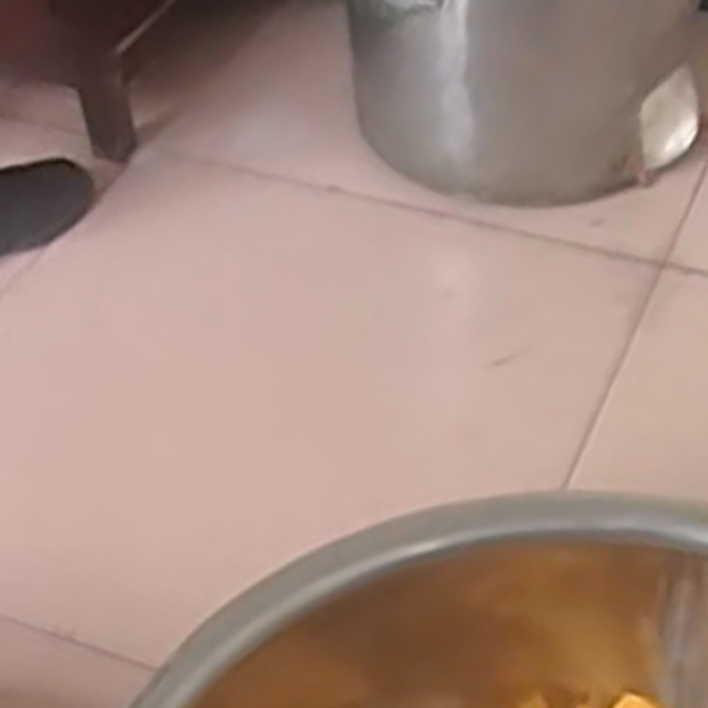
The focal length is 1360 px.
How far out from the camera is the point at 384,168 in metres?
1.520

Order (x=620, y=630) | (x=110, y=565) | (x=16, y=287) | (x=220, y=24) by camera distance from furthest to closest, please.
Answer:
(x=220, y=24)
(x=16, y=287)
(x=110, y=565)
(x=620, y=630)

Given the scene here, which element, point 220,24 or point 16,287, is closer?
point 16,287

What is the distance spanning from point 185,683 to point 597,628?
321 millimetres

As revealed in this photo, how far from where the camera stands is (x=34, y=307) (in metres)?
1.398

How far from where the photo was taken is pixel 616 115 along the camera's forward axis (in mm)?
1412

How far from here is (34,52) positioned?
149.6 centimetres

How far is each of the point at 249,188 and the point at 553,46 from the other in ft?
1.260

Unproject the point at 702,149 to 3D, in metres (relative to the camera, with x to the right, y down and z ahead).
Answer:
(0.396, -0.233, 1.528)

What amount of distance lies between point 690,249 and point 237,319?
1.563 feet

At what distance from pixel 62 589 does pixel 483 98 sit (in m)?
0.642

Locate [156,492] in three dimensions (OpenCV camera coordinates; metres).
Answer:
(-0.170, 0.120, 1.193)

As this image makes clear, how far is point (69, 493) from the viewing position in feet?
3.950

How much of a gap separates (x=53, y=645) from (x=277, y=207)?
58.6cm

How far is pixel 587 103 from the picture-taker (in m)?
1.383

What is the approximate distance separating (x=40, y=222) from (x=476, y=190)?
0.468 m

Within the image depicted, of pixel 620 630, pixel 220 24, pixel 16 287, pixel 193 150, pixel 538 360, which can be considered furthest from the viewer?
pixel 220 24

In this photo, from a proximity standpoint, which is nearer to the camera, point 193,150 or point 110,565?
point 110,565

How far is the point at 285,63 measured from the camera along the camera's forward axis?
1.678 metres

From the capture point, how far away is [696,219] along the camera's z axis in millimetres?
1447

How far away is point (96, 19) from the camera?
4.837 ft

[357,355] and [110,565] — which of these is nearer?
[110,565]

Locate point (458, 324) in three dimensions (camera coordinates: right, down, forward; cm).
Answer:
(10.3, -2.9, 134.6)
